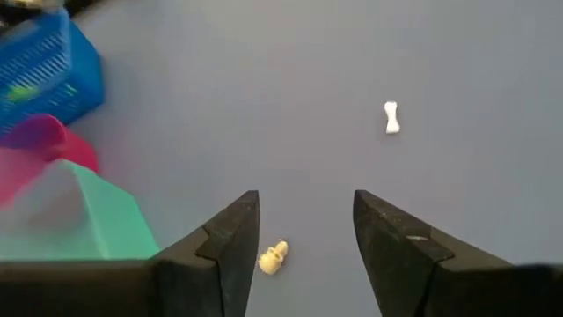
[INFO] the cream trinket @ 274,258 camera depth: 20cm
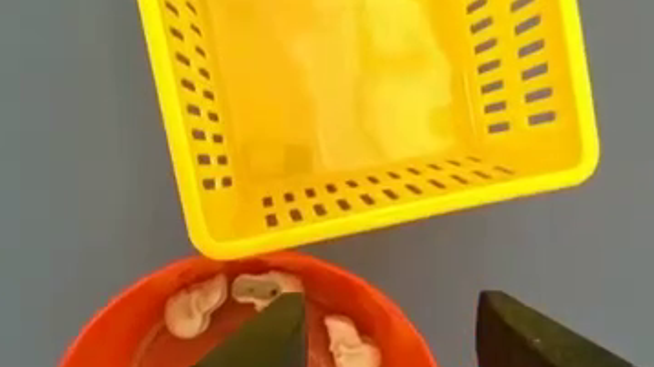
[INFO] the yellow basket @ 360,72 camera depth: 21cm
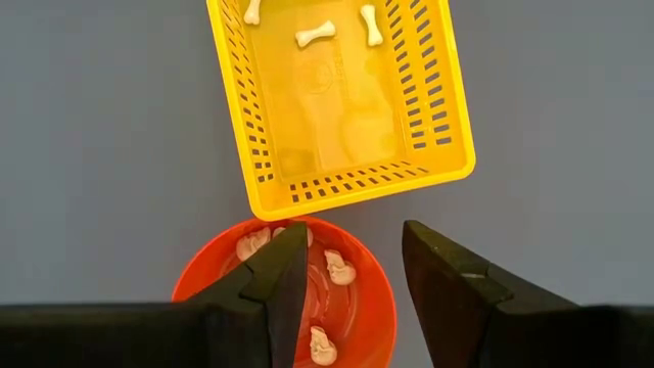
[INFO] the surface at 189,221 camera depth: 21cm
